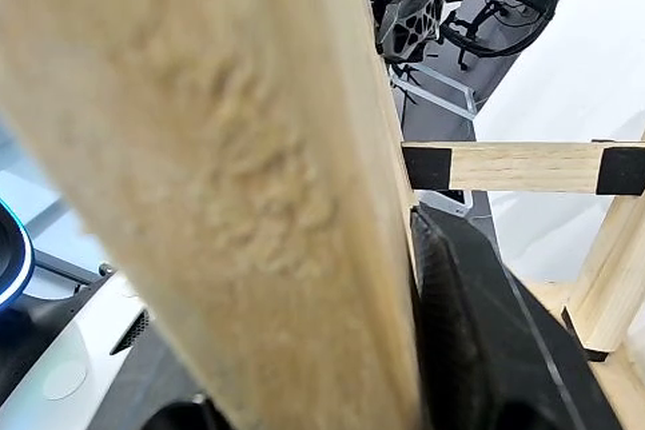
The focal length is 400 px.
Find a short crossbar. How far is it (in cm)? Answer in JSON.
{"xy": [524, 168], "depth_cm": 22.7}
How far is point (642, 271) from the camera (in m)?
0.22
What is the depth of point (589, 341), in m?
0.24
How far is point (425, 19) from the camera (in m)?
0.29
